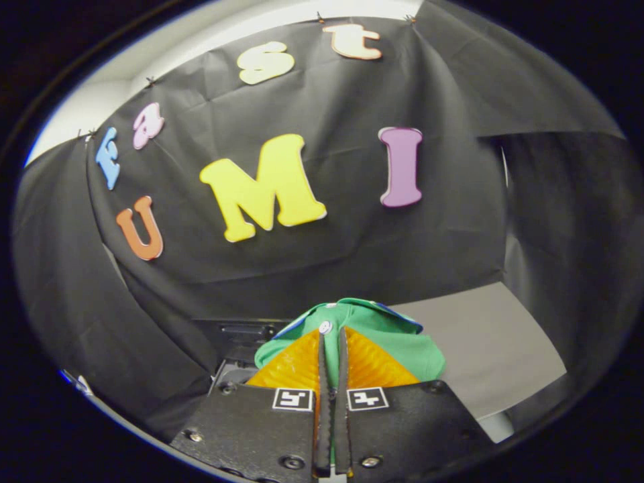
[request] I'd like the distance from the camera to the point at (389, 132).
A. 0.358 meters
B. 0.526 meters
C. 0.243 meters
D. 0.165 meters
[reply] B.
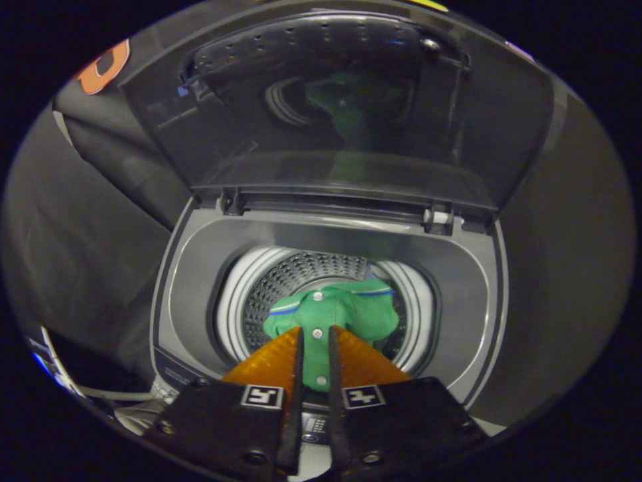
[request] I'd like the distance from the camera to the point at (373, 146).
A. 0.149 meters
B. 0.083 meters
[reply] A.
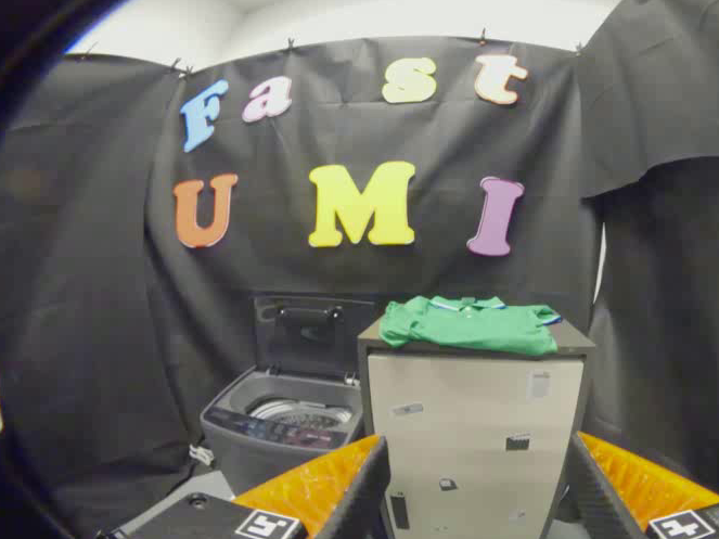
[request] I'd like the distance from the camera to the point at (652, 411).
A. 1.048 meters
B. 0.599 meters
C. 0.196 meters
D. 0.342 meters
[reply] B.
